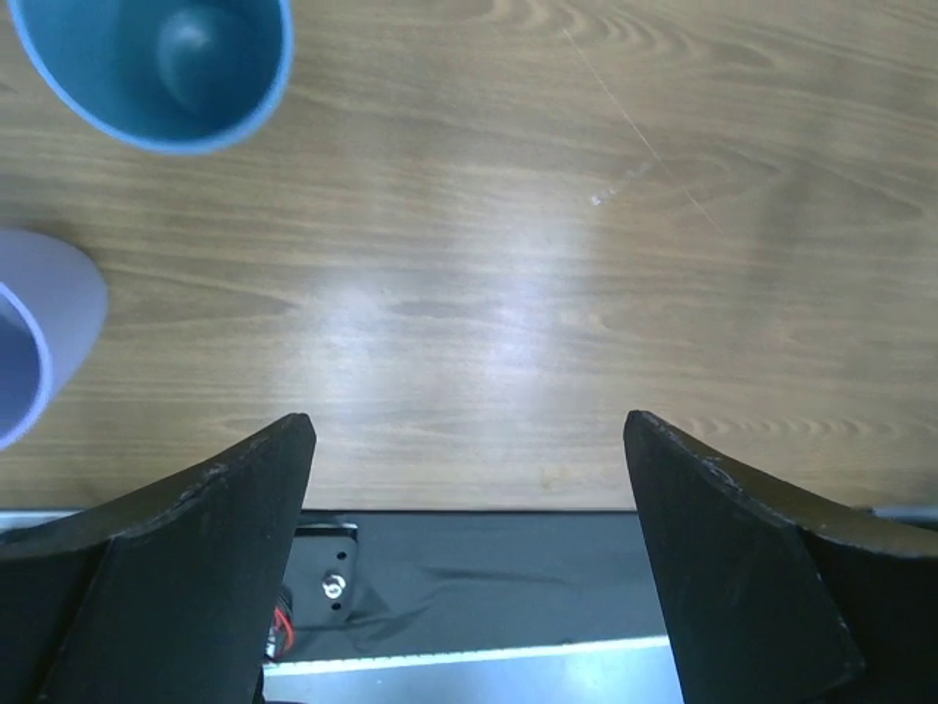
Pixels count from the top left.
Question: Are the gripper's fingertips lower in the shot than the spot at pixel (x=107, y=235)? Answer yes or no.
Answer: Yes.

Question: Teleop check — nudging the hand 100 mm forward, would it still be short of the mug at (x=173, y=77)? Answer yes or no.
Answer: yes

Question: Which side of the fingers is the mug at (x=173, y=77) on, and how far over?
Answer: 13.8 cm left, more or less.

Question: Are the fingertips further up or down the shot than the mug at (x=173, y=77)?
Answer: In the shot, the fingertips appear further down.

